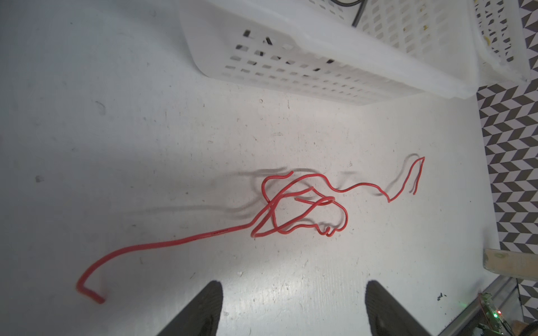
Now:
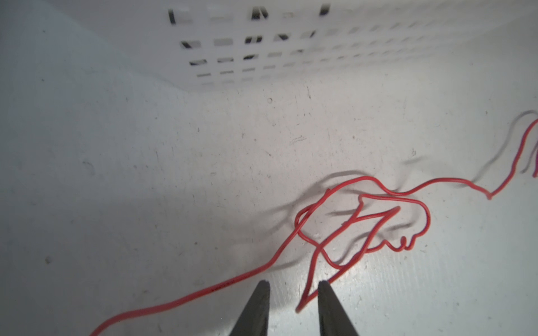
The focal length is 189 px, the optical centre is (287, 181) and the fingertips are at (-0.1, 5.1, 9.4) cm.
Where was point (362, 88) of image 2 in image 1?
[323, 112]
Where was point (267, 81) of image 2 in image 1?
[262, 87]
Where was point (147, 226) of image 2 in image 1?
[146, 170]
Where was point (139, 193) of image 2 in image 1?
[144, 141]
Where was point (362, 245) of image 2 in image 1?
[302, 221]
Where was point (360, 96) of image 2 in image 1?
[321, 117]
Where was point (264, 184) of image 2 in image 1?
[248, 159]
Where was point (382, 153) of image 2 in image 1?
[331, 159]
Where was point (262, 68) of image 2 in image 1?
[268, 76]
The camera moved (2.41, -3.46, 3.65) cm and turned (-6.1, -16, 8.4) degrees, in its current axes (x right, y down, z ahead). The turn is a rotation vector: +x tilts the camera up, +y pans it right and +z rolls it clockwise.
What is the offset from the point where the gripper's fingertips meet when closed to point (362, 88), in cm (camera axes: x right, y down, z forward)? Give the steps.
Match in image 1: (323, 112)
Lens distortion: small
Corrected for the turn = (323, 112) rotated by (6.1, 16, -8.4) degrees = (372, 71)
Disparity in y = 71 - 88 = -17 px
Pixels from centre = 71 - 181 = -110 px
Depth = (focal length × move down - pixels from centre × move ahead) / disparity = (189 × (-3.46) - (-110) × 3.65) / (-17) = (-653.94 - (-401.5)) / (-17) = -252.44 / (-17) = 14.8 cm
Right of the camera ≈ 5.8 cm
Down from the camera ≈ -6.9 cm
Offset = (right, down, depth) - fingertips = (5.8, -6.9, 14.8) - (-0.1, 5.1, 9.4) = (5.9, -12.0, 5.4) cm
Between the fingers? no
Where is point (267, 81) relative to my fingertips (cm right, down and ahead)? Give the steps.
Match in image 1: (262, 87)
Lens distortion: small
Corrected for the turn = (262, 87) rotated by (6.1, 16, -8.4) degrees = (299, 62)
Disparity in x = 299 - 267 = 32 px
Pixels from centre = 299 - 287 = 12 px
Depth = (focal length × move right - pixels from centre × move ahead) / disparity = (189 × 2.41 - 12 × 3.65) / 32 = (455.49 - 43.8) / 32 = 411.69 / 32 = 12.9 cm
Right of the camera ≈ -1.3 cm
Down from the camera ≈ -6.5 cm
Offset = (right, down, depth) - fingertips = (-1.3, -6.5, 12.9) - (-0.1, 5.1, 9.4) = (-1.2, -11.6, 3.5) cm
Between the fingers? no
